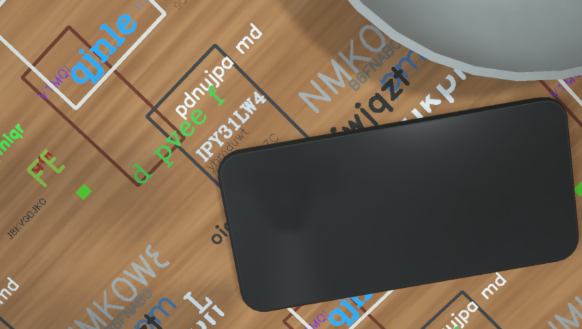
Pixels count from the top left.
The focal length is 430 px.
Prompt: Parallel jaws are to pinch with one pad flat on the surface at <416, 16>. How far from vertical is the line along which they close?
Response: around 42 degrees

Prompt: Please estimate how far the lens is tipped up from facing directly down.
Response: around 7 degrees

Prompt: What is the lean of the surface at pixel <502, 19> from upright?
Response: around 56 degrees

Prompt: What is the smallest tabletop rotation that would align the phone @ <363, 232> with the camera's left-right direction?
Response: around 10 degrees

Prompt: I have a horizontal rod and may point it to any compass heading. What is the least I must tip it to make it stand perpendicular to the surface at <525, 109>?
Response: around 89 degrees

